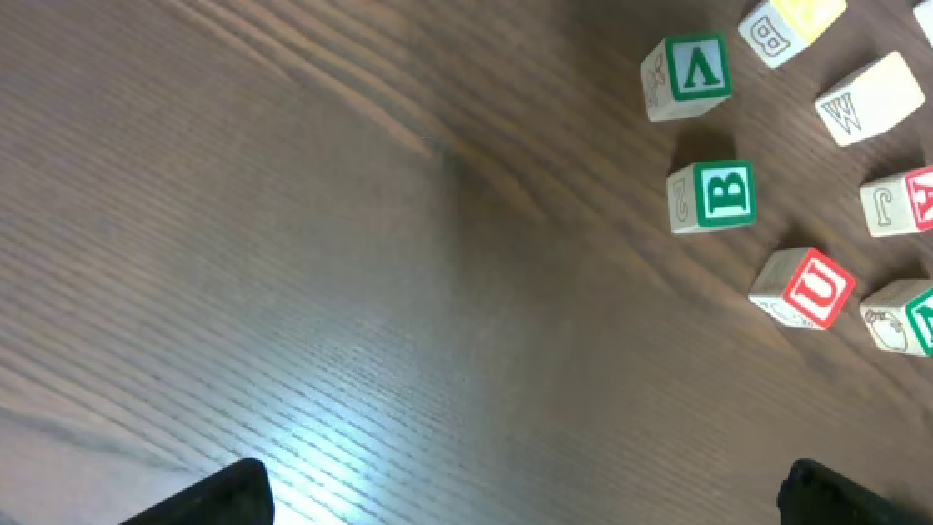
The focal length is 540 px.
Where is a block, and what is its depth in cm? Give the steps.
Pixel: (802, 290)
Edges: (767, 265), (839, 313)
Span in the image = sqrt((839 - 767)^2 + (313 - 265)^2) = 87 px
True span: about 4.1 cm
Distance = focal length * true span / span in the image = 540 * 4.1 / 87 = 25.4 cm
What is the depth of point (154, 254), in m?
0.245
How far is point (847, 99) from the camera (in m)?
0.269
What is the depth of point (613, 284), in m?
0.276
